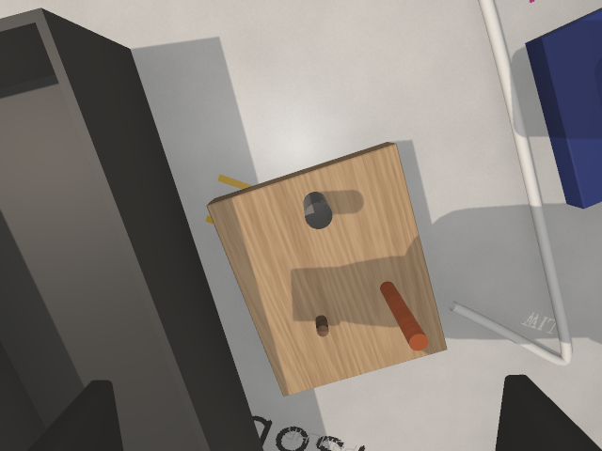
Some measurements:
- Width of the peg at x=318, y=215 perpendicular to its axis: 0.010 m
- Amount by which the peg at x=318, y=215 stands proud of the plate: 0.021 m
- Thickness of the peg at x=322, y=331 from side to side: 0.005 m
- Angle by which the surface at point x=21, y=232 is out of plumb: 90°
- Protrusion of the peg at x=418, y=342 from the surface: 0.041 m
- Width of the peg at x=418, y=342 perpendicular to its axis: 0.006 m
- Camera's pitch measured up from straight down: 16°
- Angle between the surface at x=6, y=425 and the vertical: 0°
